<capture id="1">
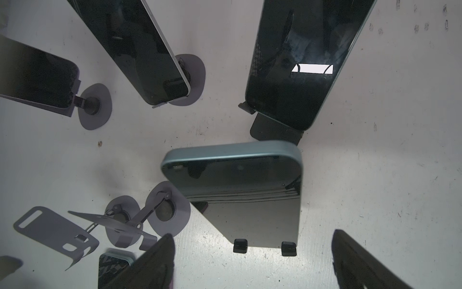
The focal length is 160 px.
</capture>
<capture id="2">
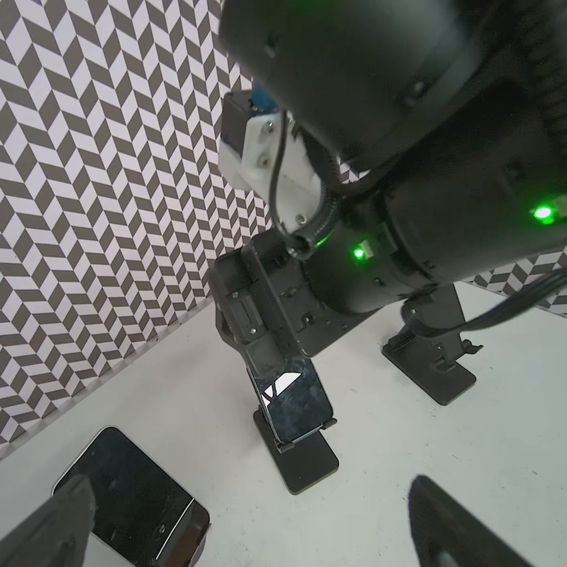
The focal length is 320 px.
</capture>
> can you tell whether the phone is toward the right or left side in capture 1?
Left.
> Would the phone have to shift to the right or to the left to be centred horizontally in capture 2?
Right.
